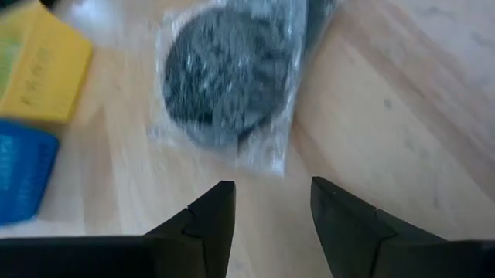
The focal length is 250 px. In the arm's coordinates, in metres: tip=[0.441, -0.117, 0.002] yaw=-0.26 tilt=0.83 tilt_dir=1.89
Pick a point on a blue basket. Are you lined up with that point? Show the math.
Blue basket: at (28, 145)
Spot straight below the gripper: (283, 188)
Error right in the image ≈ -0.256 m
Error up in the image ≈ 0.055 m
Image right, in the arm's axes = (cos(yaw), sin(yaw)) = (cos(-0.26), sin(-0.26)) = (0.966, -0.257)
Image up, in the arm's axes = (-sin(yaw), cos(yaw)) = (0.257, 0.966)
Move = error right · image right + error up · image up = -0.256 · (0.966, -0.257) + 0.055 · (0.257, 0.966) = (-0.233, 0.119) m
Goal = tip + move = (0.441, -0.117) + (-0.233, 0.119) = (0.208, 0.002) m
Distance to move = √((-0.233)² + 0.119²) = 0.262 m
Lined up (within 0.02 m)? 0.262 ≥ 0.02, so no
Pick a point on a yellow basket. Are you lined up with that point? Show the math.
Yellow basket: at (45, 50)
Spot straight below the gripper: (283, 188)
Error right in the image ≈ -0.219 m
Error up in the image ≈ 0.139 m
Image right, in the arm's axes = (cos(yaw), sin(yaw)) = (cos(-0.26), sin(-0.26)) = (0.966, -0.257)
Image up, in the arm's axes = (-sin(yaw), cos(yaw)) = (0.257, 0.966)
Move = error right · image right + error up · image up = -0.219 · (0.966, -0.257) + 0.139 · (0.257, 0.966) = (-0.176, 0.191) m
Goal = tip + move = (0.441, -0.117) + (-0.176, 0.191) = (0.265, 0.074) m
Distance to move = √((-0.176)² + 0.191²) = 0.260 m
Lined up (within 0.02 m)? 0.260 ≥ 0.02, so no
